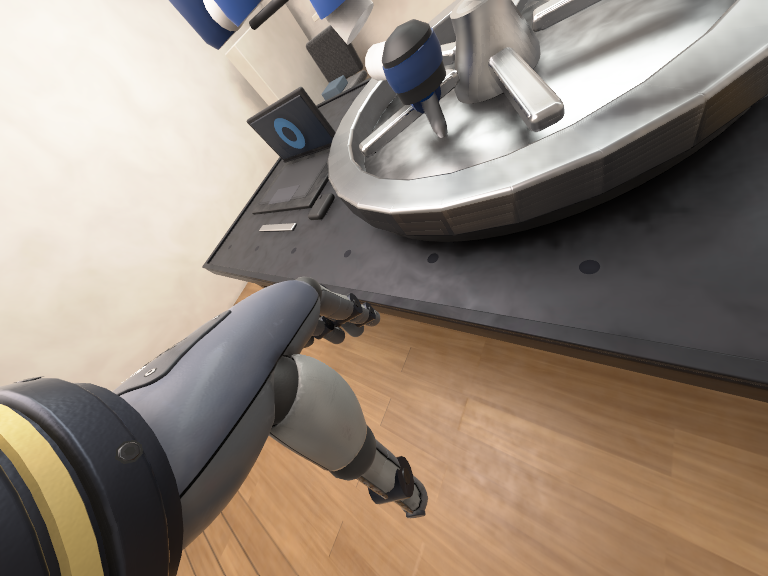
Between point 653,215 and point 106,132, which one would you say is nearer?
point 653,215

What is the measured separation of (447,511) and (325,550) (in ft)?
1.995

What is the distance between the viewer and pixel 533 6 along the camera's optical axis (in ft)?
2.599

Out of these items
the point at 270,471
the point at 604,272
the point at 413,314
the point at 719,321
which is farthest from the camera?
the point at 270,471

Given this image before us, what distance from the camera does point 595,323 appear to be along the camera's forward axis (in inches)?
15.16

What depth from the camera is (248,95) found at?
2.744m

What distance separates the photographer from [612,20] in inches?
23.07

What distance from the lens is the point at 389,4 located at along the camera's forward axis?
232.9 cm

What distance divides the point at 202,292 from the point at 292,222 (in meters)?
2.102

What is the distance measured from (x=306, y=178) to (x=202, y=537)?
6.874ft

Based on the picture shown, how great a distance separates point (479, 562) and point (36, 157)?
3.284m

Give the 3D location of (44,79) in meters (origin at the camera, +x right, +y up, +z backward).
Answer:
(-2.215, 1.360, -1.812)

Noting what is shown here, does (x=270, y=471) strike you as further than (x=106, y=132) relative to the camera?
No

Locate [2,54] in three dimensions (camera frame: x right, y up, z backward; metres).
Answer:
(-2.314, 1.417, -1.685)

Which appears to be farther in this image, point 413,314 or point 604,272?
point 413,314

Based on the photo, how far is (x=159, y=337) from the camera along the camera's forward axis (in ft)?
7.978

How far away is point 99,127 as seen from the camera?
6.626ft

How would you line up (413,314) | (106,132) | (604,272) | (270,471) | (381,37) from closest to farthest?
(604,272), (413,314), (270,471), (106,132), (381,37)

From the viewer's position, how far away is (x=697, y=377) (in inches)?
12.59

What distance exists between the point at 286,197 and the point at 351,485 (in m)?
1.341

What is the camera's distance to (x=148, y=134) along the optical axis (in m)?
2.224

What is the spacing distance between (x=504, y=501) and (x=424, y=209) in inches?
42.85

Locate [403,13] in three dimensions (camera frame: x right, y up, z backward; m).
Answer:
(0.165, 2.318, -2.345)
